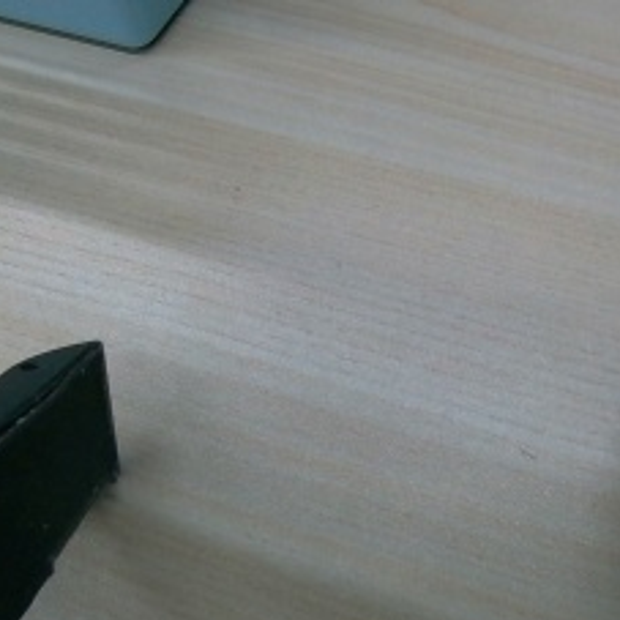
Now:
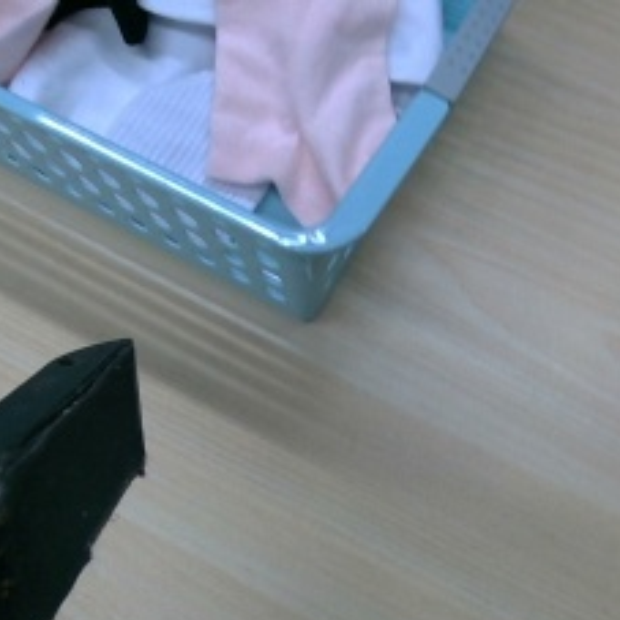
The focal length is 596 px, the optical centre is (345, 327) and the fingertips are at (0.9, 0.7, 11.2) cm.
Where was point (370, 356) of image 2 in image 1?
[255, 83]
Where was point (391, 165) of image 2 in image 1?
out of view
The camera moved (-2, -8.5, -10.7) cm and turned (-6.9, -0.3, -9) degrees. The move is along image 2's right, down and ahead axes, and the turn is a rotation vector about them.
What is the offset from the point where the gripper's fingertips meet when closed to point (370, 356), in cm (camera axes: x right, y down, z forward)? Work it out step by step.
Same point in image 1: (255, 83)
Lens distortion: small
With the camera's turn undone = (255, 83) rotated by (6.9, 0.3, 9) degrees = (300, -17)
Shift in y = -17 - 356 = -373 px
Pixels from centre = -17 - 327 = -344 px
Depth = (focal length * move down - pixels from centre * move ahead) / shift = (596 * (-8.5) - (-344) * (-10.7)) / (-373) = (-5066 - 3680.8) / (-373) = -8746.8 / (-373) = 23.4 cm
Right of the camera = (x - centre x) * depth / focal length = (370 - 345) * 23.4 / 596 = 1.0 cm
Down from the camera = (y - centre y) * depth / focal length = (356 - 327) * 23.4 / 596 = 1.1 cm
From the fingertips = (right, down, depth) - fingertips = (1.0, 1.1, 23.4) - (0.9, 0.7, 11.2) = (0.1, 0.4, 12.2) cm
Between the fingers? no
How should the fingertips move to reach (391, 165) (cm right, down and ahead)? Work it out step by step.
Same point in image 1: out of view, so can't triangulate
Depth by eye ≈ 16.4 cm
Right of the camera = (x - centre x) * depth / focal length = (391 - 345) * 16.4 / 596 = 1.3 cm
Down from the camera = (y - centre y) * depth / focal length = (165 - 327) * 16.4 / 596 = -4.5 cm
From the fingertips = (right, down, depth) - fingertips = (1.3, -4.5, 16.4) - (0.9, 0.7, 11.2) = (0.4, -5.2, 5.2) cm
Between the fingers? no
